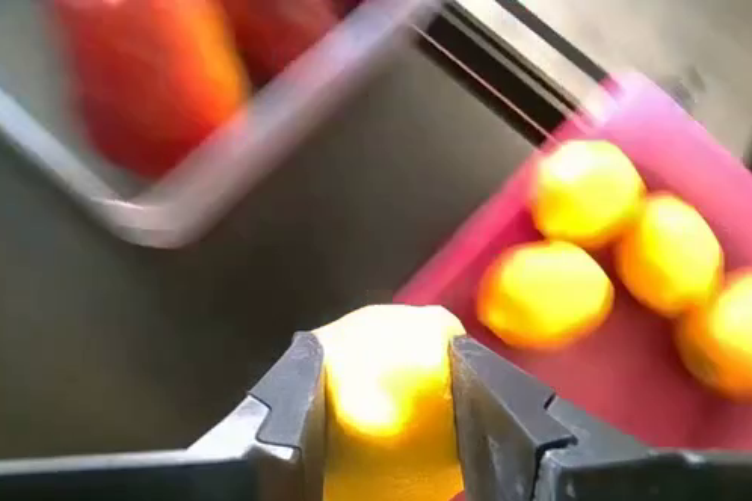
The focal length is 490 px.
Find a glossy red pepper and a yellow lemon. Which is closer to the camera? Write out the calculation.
Glossy red pepper: pixel (157, 82), depth: about 19.7 cm
Yellow lemon: pixel (544, 287), depth: about 24.3 cm
Compare the depths: 19.7 < 24.3
Closer: glossy red pepper
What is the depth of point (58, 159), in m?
0.193
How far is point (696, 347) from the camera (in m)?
0.273
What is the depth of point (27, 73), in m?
0.265
